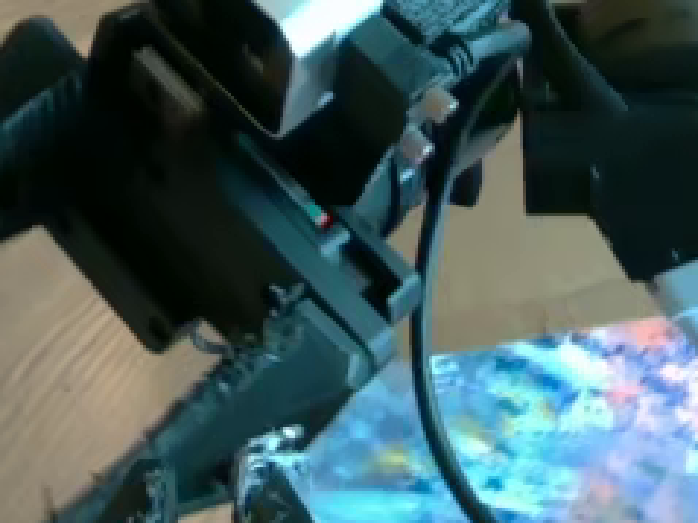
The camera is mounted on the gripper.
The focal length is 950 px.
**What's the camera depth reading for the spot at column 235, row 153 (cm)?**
The spot at column 235, row 153 sits about 21.3 cm away.

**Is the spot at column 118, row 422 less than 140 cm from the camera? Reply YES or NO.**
YES

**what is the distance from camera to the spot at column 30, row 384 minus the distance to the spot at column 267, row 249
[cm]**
39.4 cm farther.

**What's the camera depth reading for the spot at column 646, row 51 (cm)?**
It's roughly 25.3 cm from the lens.

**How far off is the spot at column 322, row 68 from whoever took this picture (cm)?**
Approximately 17.8 cm.

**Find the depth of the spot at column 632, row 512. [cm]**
Around 109.1 cm.

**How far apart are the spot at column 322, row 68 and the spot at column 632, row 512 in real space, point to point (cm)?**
My estimate is 100.7 cm.

